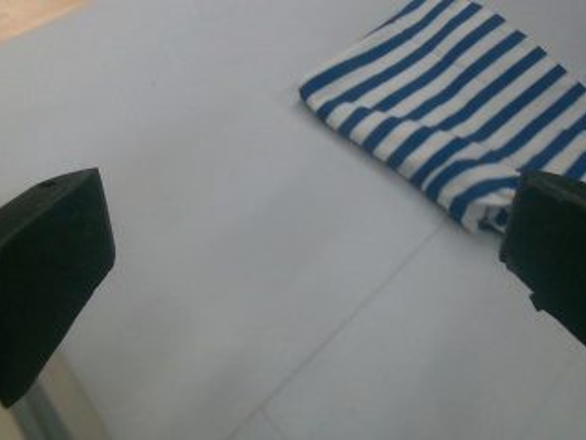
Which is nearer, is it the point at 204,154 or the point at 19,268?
the point at 19,268

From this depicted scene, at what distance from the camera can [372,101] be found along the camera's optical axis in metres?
0.26

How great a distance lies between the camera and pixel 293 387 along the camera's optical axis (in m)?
0.19

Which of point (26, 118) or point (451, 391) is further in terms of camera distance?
point (26, 118)

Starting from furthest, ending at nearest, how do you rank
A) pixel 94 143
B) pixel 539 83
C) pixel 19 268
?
pixel 539 83 > pixel 94 143 > pixel 19 268

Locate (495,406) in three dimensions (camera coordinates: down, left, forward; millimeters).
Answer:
(89, -97, 192)

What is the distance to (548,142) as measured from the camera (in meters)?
0.25

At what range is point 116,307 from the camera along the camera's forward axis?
196 mm

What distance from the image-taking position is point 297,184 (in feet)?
0.79

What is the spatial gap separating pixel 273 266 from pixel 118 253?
0.08 m

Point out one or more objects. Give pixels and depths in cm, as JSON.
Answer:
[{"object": "cloth", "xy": [488, 118], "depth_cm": 26.1}]

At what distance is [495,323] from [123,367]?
188 mm

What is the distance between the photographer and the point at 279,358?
192 mm

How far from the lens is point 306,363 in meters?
0.19

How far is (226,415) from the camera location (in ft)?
0.59

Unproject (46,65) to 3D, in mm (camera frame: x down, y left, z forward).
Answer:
(-107, 170, 266)

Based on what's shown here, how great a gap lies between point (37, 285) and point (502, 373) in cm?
21.0

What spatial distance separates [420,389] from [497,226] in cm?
10.0
